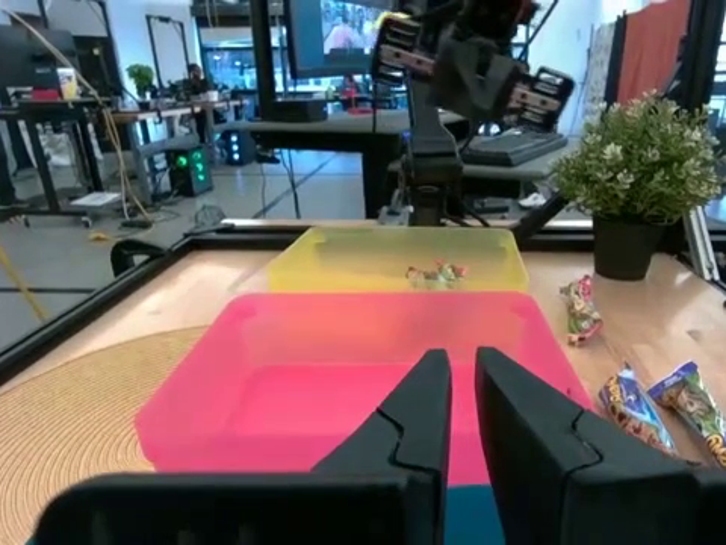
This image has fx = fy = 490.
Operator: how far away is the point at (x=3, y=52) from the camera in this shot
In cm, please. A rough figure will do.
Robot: about 413 cm
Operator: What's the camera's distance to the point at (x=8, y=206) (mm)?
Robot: about 4433 mm
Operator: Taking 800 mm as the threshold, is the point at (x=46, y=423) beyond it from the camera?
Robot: no
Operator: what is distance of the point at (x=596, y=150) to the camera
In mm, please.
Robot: about 572 mm
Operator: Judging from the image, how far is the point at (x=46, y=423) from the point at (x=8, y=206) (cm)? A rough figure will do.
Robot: about 491 cm
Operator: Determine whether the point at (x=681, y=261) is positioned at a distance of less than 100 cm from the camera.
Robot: yes
